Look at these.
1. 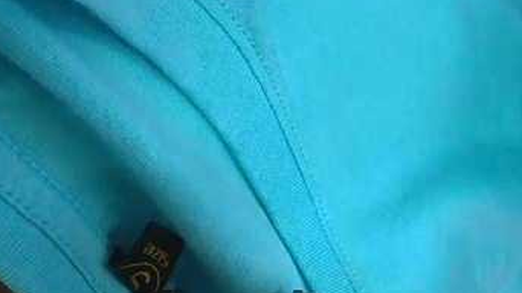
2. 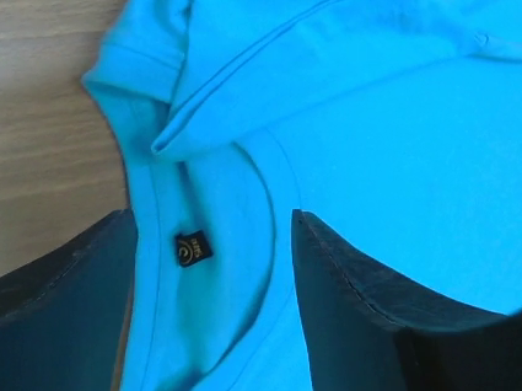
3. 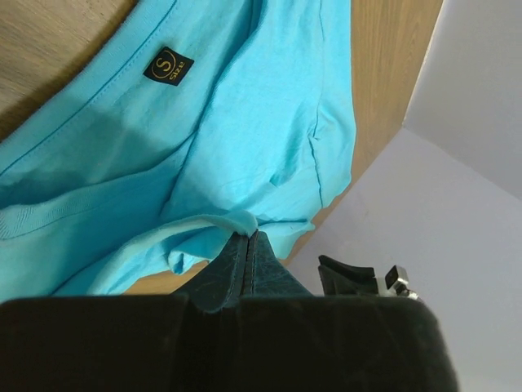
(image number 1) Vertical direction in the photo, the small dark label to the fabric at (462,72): up.
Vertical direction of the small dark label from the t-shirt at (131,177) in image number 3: up
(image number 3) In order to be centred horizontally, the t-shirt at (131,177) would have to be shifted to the right.
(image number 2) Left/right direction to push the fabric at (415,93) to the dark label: left.
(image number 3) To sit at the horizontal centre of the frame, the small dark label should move right.
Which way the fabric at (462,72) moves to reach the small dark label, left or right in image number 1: left.
